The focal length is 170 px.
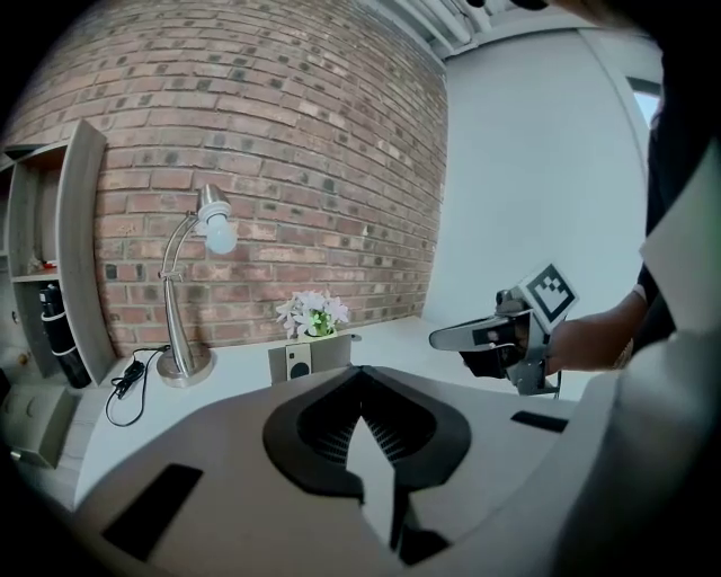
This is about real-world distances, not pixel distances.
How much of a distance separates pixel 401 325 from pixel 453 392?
0.790 meters

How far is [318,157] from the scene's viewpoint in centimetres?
44.9

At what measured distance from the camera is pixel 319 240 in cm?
53.1

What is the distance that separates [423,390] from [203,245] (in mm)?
531

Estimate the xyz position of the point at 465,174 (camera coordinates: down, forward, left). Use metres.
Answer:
(-0.634, 0.768, -0.606)

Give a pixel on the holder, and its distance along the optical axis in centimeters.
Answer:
(322, 358), 29.6 centimeters

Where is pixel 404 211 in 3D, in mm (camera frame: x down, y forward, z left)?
(-339, 721, -210)

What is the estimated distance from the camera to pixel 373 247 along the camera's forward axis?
2.191 ft

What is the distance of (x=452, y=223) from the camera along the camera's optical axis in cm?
86.3

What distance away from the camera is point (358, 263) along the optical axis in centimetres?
64.8

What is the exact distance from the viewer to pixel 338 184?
0.514 m

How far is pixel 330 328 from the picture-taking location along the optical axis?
1.505 ft

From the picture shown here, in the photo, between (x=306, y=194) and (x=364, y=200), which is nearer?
(x=306, y=194)

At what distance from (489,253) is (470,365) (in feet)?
2.559

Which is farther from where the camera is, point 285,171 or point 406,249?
point 406,249

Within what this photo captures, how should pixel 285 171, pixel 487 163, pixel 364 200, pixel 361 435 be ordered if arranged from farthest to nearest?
1. pixel 487 163
2. pixel 364 200
3. pixel 285 171
4. pixel 361 435

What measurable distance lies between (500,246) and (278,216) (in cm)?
97.0

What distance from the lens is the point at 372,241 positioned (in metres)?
0.658
